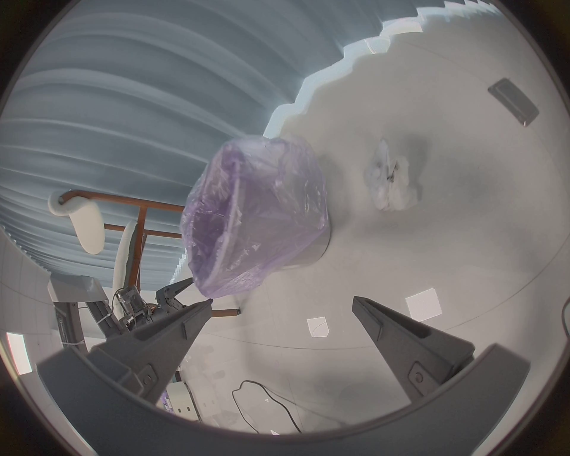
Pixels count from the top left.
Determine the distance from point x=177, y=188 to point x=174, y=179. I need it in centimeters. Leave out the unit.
7.9

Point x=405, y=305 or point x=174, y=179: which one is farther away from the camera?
point x=174, y=179

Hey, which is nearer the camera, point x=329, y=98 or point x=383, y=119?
point x=383, y=119

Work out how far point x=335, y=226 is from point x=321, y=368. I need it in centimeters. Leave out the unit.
32.3

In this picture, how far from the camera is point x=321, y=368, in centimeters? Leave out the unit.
26.3

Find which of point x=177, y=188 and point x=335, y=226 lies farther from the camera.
point x=177, y=188

